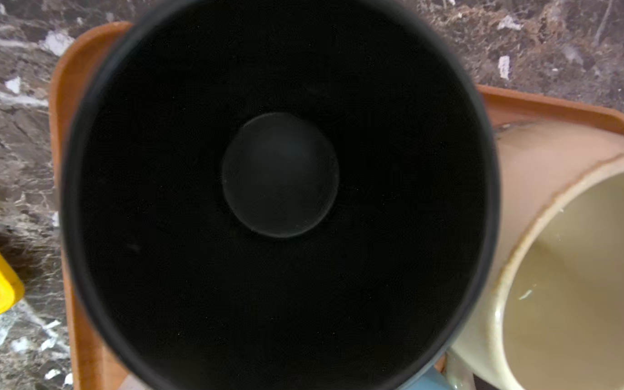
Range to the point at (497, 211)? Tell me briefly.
About 6.6 cm.

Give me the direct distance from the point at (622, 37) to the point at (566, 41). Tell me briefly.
I get 3.6 cm.

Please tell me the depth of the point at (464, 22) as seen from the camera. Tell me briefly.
Roughly 16.4 cm.

